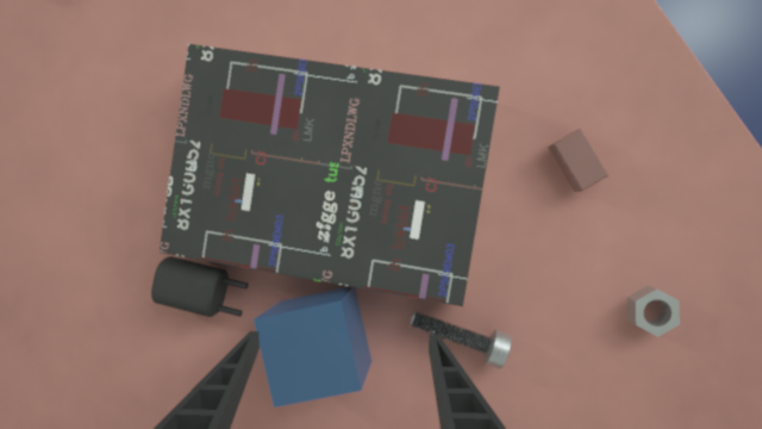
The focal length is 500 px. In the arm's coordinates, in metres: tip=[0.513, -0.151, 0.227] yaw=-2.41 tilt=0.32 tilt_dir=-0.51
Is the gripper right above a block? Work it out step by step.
Block: pixel (313, 347)
Going straight down, the gripper lands at: (379, 282)
Gap right in the image ≈ -0.036 m
Gap up in the image ≈ -0.035 m
Image right, in the arm's axes = (cos(yaw), sin(yaw)) = (cos(-2.41), sin(-2.41)) = (-0.744, -0.668)
Image up, in the arm's axes = (-sin(yaw), cos(yaw)) = (0.668, -0.744)
Move = gap right × image right + gap up × image up = -0.036 × (-0.744, -0.668) + (-0.035) × (0.668, -0.744) = (0.003, 0.050) m
Goal = tip + move = (0.513, -0.151) + (0.003, 0.050) = (0.516, -0.101) m
Distance to move = √(0.003² + 0.050²) = 0.050 m
Lined up (within 0.02 m)? 0.050 ≥ 0.02, so no
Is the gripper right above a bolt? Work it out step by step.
Bolt: pixel (487, 344)
Going straight down, the gripper lands at: (379, 282)
Gap right in the image ≈ 0.068 m
Gap up in the image ≈ -0.040 m
Image right, in the arm's axes = (cos(yaw), sin(yaw)) = (cos(-2.41), sin(-2.41)) = (-0.744, -0.668)
Image up, in the arm's axes = (-sin(yaw), cos(yaw)) = (0.668, -0.744)
Move = gap right × image right + gap up × image up = 0.068 × (-0.744, -0.668) + (-0.040) × (0.668, -0.744) = (-0.077, -0.016) m
Goal = tip + move = (0.513, -0.151) + (-0.077, -0.016) = (0.436, -0.167) m
Distance to move = √((-0.077)² + (-0.016)²) = 0.079 m
Lined up (within 0.02 m)? 0.079 ≥ 0.02, so no
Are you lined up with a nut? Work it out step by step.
Nut: pixel (666, 315)
Going straight down, the gripper lands at: (379, 282)
Gap right in the image ≈ 0.179 m
Gap up in the image ≈ -0.018 m
Image right, in the arm's axes = (cos(yaw), sin(yaw)) = (cos(-2.41), sin(-2.41)) = (-0.744, -0.668)
Image up, in the arm's axes = (-sin(yaw), cos(yaw)) = (0.668, -0.744)
Move = gap right × image right + gap up × image up = 0.179 × (-0.744, -0.668) + (-0.018) × (0.668, -0.744) = (-0.145, -0.106) m
Goal = tip + move = (0.513, -0.151) + (-0.145, -0.106) = (0.368, -0.257) m
Distance to move = √((-0.145)² + (-0.106)²) = 0.180 m
Lined up (within 0.02 m)? 0.180 ≥ 0.02, so no
